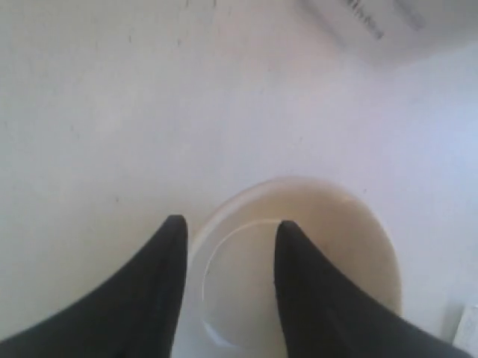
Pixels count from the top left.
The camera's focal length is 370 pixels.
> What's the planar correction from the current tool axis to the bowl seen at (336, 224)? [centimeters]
right by 6.0 and down by 3.7
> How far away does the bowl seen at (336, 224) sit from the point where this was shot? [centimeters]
21.8
